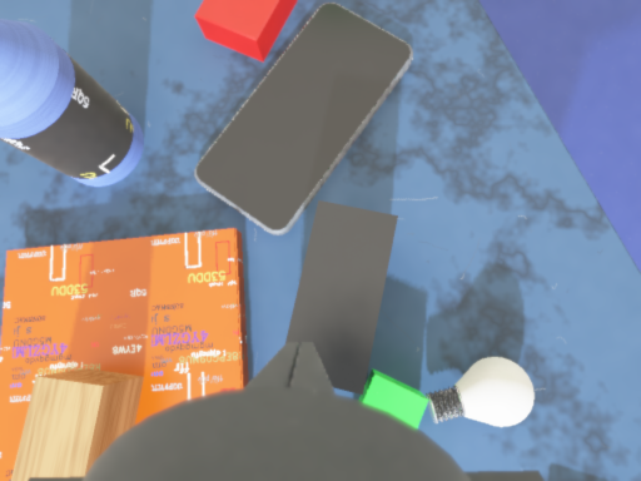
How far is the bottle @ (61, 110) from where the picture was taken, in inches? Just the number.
8.8
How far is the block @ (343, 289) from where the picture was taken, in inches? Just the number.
8.6
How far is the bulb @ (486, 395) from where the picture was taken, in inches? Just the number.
8.9
